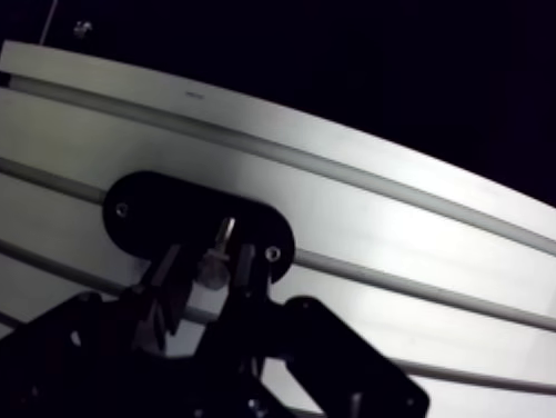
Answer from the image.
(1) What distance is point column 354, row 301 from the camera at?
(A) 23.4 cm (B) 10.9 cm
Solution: A
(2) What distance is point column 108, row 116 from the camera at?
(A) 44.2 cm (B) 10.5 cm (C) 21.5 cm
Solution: C
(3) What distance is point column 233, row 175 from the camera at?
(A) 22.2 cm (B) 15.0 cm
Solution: A
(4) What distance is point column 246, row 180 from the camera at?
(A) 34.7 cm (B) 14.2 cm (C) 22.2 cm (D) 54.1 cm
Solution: C
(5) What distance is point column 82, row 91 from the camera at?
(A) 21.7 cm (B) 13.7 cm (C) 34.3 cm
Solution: A
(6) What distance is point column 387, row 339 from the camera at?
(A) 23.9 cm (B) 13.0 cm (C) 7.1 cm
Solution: A
